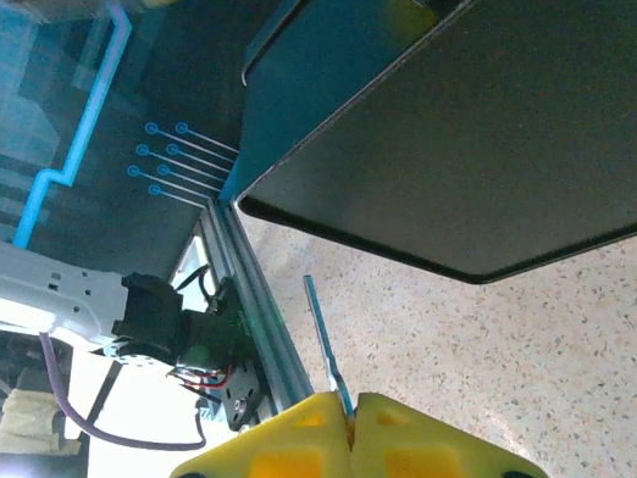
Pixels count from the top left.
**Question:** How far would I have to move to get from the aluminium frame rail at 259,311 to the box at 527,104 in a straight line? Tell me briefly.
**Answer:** Roughly 433 mm.

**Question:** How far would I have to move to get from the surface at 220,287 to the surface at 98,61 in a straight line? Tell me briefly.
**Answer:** Roughly 347 mm.

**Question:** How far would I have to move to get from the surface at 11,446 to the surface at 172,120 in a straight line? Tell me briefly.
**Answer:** Roughly 2970 mm.

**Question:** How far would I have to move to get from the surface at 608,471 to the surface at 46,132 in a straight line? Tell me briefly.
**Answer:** Roughly 738 mm.

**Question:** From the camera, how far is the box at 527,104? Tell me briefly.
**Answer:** Maybe 143 mm.

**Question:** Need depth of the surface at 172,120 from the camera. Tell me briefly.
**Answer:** Approximately 727 mm.

